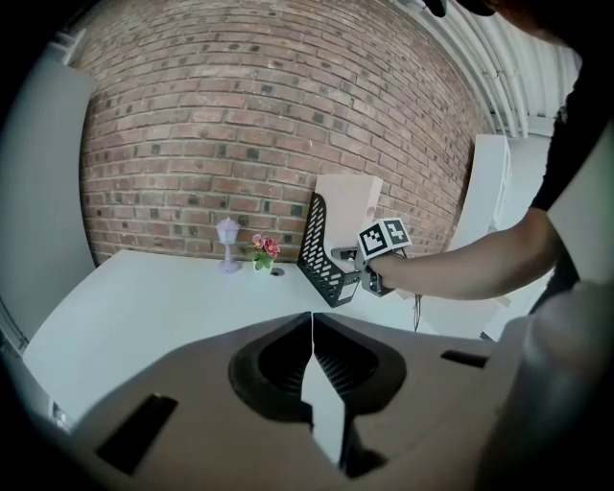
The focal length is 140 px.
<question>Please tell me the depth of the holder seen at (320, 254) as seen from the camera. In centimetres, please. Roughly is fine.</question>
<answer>48 cm</answer>
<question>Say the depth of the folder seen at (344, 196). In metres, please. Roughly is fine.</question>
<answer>0.39 m</answer>
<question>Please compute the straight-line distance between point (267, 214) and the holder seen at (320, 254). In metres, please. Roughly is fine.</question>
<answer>0.24 m</answer>
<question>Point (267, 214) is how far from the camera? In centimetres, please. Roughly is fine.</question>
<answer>51 cm</answer>
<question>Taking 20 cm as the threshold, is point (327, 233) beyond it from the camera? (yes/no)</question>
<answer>Yes</answer>
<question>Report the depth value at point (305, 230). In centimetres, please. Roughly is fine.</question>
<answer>56 cm</answer>
